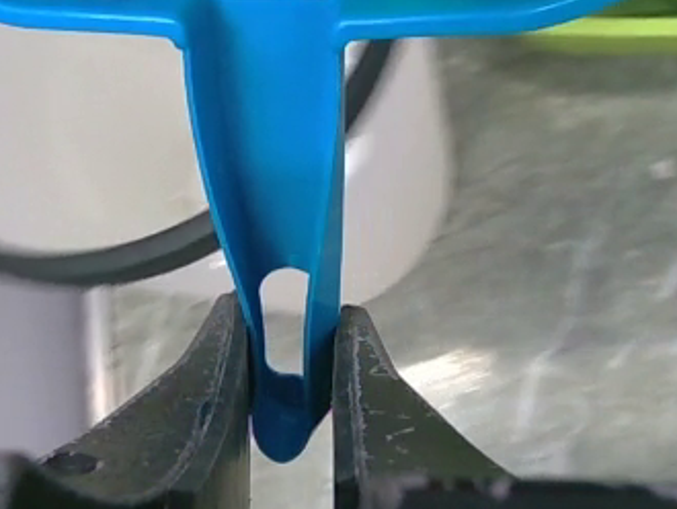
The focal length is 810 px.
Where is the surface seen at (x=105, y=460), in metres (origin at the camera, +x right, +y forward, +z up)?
(-0.023, 0.080, -0.020)

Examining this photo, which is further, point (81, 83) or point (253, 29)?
point (81, 83)

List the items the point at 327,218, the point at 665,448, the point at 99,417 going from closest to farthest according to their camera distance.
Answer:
the point at 327,218 → the point at 665,448 → the point at 99,417

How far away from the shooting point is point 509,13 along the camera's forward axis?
0.098 m

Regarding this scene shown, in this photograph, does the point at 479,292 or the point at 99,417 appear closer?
the point at 479,292

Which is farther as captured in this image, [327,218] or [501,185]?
[501,185]

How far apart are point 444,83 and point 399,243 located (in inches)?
3.98

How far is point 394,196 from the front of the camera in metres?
0.431

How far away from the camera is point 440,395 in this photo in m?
0.433

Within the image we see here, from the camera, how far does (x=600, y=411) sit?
412 millimetres

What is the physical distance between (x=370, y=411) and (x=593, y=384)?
0.348 meters

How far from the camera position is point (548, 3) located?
0.098m

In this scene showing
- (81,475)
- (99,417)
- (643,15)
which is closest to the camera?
(81,475)

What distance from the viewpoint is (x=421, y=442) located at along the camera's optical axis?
8.5 cm

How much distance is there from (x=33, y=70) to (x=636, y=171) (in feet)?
0.999

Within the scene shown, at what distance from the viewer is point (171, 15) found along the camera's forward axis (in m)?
0.103

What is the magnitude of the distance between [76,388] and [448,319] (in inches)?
9.18

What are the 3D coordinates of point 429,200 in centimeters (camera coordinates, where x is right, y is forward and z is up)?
(5.0, 44.4, 3.0)

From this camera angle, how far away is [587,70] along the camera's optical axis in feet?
1.459

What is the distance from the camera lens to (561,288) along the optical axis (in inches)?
16.83

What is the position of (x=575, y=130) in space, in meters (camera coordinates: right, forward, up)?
(0.131, 0.441, 0.069)

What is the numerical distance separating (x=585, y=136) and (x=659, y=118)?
4.0 centimetres

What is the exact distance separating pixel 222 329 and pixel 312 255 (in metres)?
0.018
